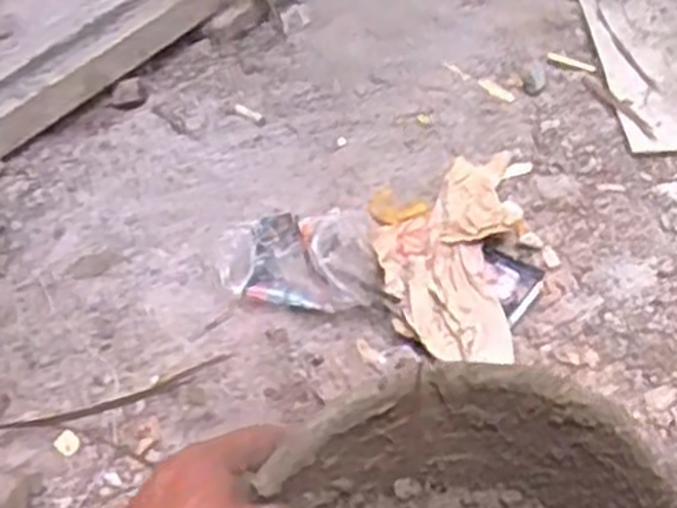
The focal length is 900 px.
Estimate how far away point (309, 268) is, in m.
0.80
